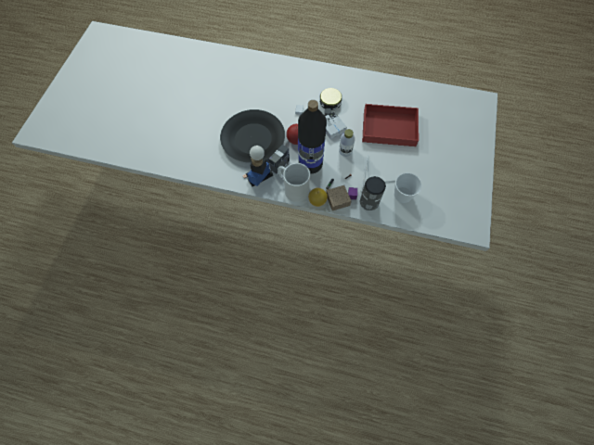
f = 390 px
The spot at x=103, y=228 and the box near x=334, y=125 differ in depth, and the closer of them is the box near x=334, y=125.
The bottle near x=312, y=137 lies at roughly 117 cm from the camera.
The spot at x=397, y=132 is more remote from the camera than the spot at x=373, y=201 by 19 cm.
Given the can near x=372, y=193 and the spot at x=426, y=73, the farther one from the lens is the spot at x=426, y=73.
